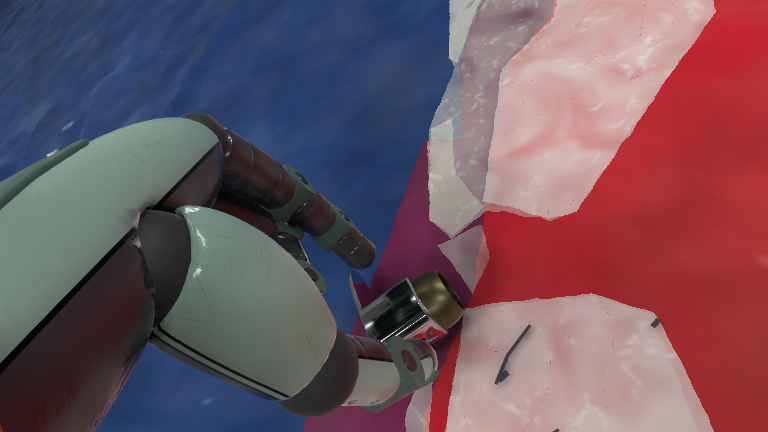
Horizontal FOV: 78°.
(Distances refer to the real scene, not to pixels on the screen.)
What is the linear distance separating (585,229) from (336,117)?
154 millimetres

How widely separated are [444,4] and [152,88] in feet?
0.92

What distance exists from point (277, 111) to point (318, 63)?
0.04 m

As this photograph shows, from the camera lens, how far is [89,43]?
58.5 cm

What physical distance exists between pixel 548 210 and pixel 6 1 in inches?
54.69

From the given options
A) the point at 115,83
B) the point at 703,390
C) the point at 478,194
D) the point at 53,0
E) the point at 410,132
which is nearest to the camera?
the point at 703,390

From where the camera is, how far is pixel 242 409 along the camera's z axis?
0.20 meters

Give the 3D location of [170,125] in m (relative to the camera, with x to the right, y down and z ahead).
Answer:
(-0.044, -0.019, 0.098)

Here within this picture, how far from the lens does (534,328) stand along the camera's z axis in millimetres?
152

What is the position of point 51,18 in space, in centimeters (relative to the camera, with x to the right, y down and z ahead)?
(-53.0, -31.5, 76.4)

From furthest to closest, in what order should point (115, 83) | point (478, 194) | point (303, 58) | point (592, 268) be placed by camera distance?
point (115, 83) > point (303, 58) > point (478, 194) > point (592, 268)

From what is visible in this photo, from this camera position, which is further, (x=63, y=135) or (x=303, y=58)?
(x=63, y=135)

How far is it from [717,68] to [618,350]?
10.4 centimetres

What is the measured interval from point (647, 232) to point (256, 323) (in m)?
0.13

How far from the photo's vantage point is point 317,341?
0.287ft

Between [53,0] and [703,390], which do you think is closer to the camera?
[703,390]

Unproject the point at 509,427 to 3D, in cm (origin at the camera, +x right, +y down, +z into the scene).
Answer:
(3.7, 6.3, 14.2)

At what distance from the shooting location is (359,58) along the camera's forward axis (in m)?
0.28

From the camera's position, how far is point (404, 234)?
201 mm

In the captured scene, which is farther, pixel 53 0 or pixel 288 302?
pixel 53 0

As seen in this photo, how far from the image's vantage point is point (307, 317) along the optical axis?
8.6 centimetres

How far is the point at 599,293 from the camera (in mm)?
148

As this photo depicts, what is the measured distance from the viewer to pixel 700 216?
5.66 inches
